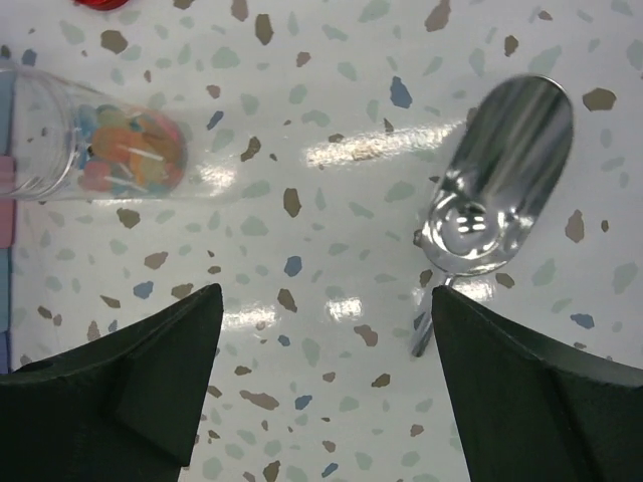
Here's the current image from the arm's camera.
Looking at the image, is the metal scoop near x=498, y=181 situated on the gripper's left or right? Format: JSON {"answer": "right"}
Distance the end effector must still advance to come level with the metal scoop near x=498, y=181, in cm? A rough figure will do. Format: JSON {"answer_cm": 10}
